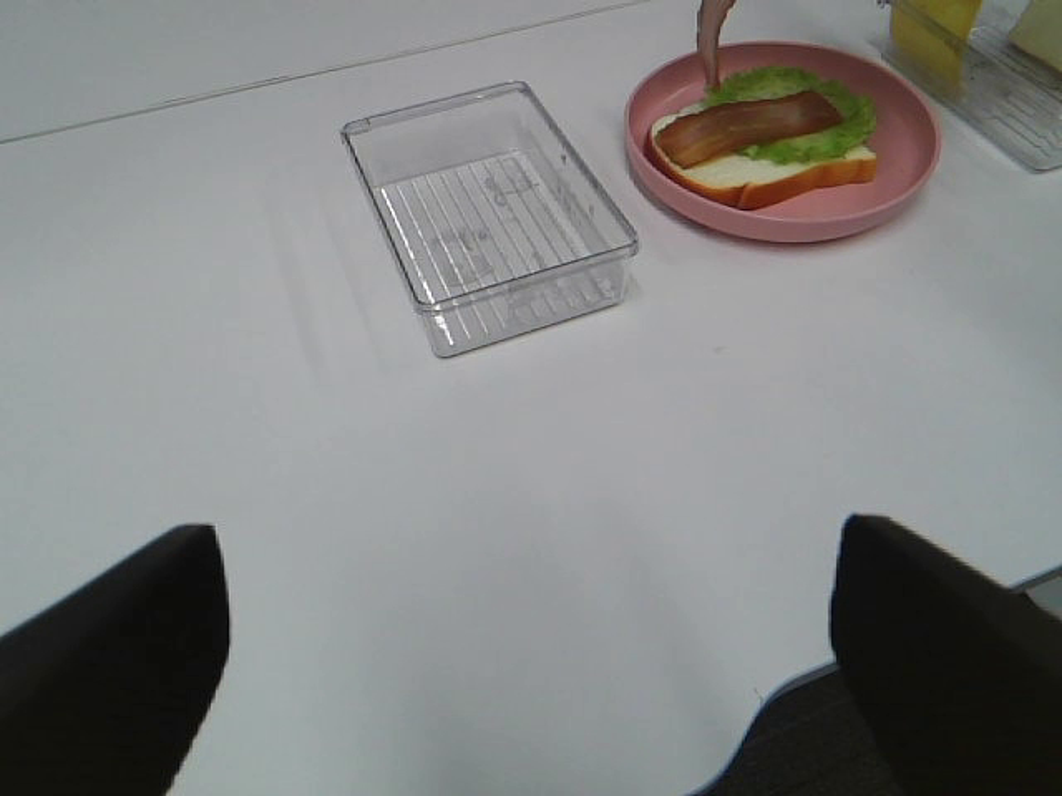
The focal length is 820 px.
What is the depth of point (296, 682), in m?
0.358
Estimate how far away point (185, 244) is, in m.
0.550
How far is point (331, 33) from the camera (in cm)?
72.7
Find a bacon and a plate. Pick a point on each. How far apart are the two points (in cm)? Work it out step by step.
Bacon: pixel (717, 131), depth ~ 55.4 cm
Plate: pixel (823, 214), depth ~ 53.9 cm
Gap in the image plane ~ 8.8 cm
Depth gap = 55.4 - 53.9 = 1.5 cm
Straight-line distance = sqrt(gap in the image plane**2 + depth gap**2) = sqrt(8.8**2 + 1.5**2) = 8.9 cm
